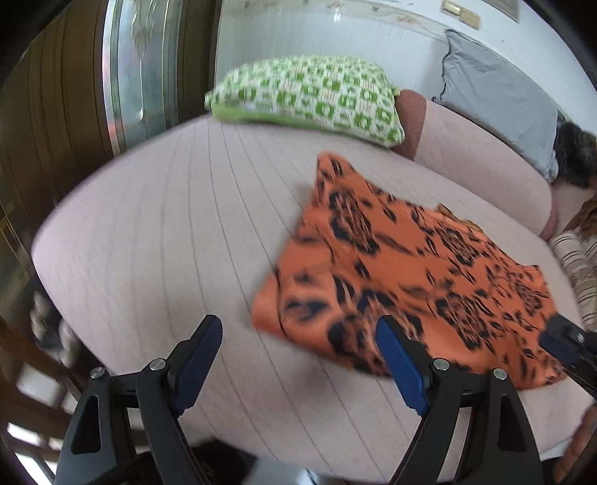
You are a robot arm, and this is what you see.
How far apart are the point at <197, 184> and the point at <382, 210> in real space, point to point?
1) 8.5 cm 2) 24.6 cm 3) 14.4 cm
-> 2
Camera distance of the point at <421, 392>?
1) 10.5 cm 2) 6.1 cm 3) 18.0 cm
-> 2
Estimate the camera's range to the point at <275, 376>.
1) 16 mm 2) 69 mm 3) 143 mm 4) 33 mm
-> 3
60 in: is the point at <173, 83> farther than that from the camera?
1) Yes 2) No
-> 2
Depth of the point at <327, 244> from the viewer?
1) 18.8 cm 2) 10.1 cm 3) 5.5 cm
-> 1
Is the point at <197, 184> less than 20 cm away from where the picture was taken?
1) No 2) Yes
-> 1
